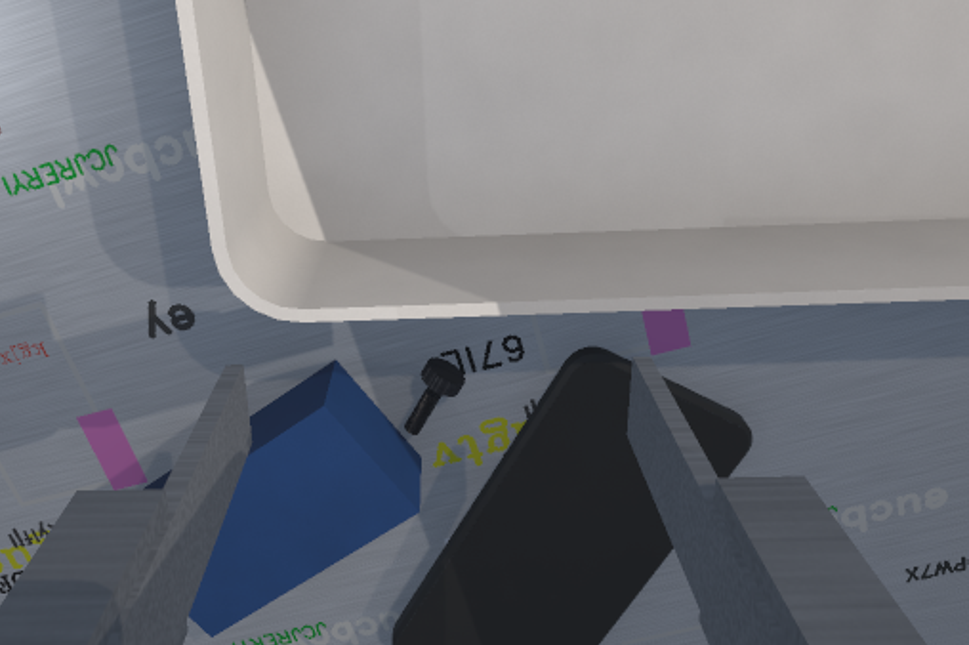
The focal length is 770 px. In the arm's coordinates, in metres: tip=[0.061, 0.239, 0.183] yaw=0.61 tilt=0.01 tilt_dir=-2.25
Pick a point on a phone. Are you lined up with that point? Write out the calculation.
Phone: pixel (554, 539)
Going straight down, the gripper lands at: (438, 256)
Offset right in the picture ≈ 0.041 m
Offset up in the picture ≈ -0.108 m
Picture right, in the arm's axes = (cos(yaw), sin(yaw)) = (cos(0.61), sin(0.61)) = (0.820, 0.573)
Picture up, in the arm's axes = (-sin(yaw), cos(yaw)) = (-0.573, 0.820)
Move = offset right · picture right + offset up · picture up = 0.041 · (0.820, 0.573) + (-0.108) · (-0.573, 0.820) = (0.096, -0.065) m
New position = tip + move = (0.061, 0.239) + (0.096, -0.065) = (0.157, 0.174) m
Length of the move = √(0.096² + (-0.065)²) = 0.116 m
Lined up (within 0.02 m)? 0.116 ≥ 0.02, so no
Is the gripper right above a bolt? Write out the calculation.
Bolt: pixel (437, 382)
Going straight down, the gripper lands at: (438, 256)
Offset right in the picture ≈ 0.000 m
Offset up in the picture ≈ -0.039 m
Picture right, in the arm's axes = (cos(yaw), sin(yaw)) = (cos(0.61), sin(0.61)) = (0.820, 0.573)
Picture up, in the arm's axes = (-sin(yaw), cos(yaw)) = (-0.573, 0.820)
Move = offset right · picture right + offset up · picture up = 0.000 · (0.820, 0.573) + (-0.039) · (-0.573, 0.820) = (0.022, -0.032) m
New position = tip + move = (0.061, 0.239) + (0.022, -0.032) = (0.083, 0.207) m
Length of the move = √(0.022² + (-0.032)²) = 0.039 m
Lined up (within 0.02 m)? 0.039 ≥ 0.02, so no
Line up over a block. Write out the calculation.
Block: pixel (306, 495)
Going straight down, the gripper lands at: (438, 256)
Offset right in the picture ≈ -0.043 m
Offset up in the picture ≈ -0.071 m
Picture right, in the arm's axes = (cos(yaw), sin(yaw)) = (cos(0.61), sin(0.61)) = (0.820, 0.573)
Picture up, in the arm's axes = (-sin(yaw), cos(yaw)) = (-0.573, 0.820)
Move = offset right · picture right + offset up · picture up = -0.043 · (0.820, 0.573) + (-0.071) · (-0.573, 0.820) = (0.005, -0.083) m
New position = tip + move = (0.061, 0.239) + (0.005, -0.083) = (0.066, 0.156) m
Length of the move = √(0.005² + (-0.083)²) = 0.083 m
Lined up before moving (within 0.02 m)? 0.083 ≥ 0.02, so no
